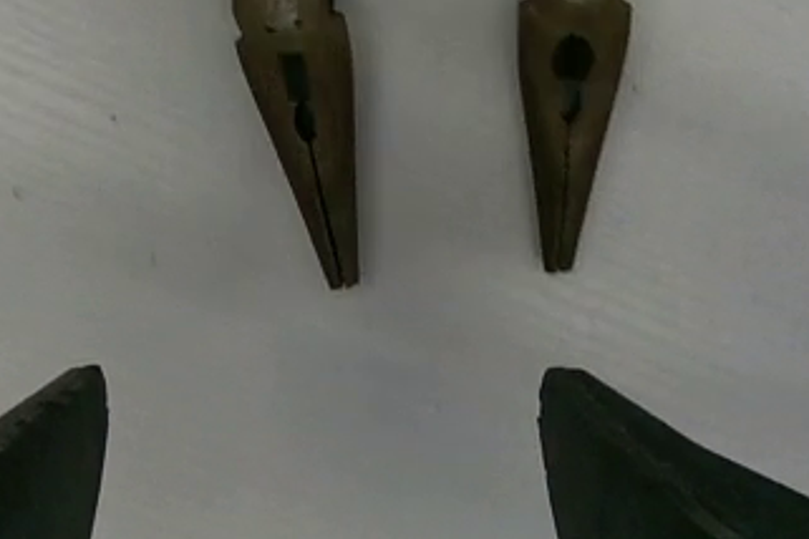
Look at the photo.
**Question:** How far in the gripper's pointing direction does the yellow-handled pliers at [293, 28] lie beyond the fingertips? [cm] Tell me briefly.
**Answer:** The yellow-handled pliers at [293, 28]: 7.5 cm.

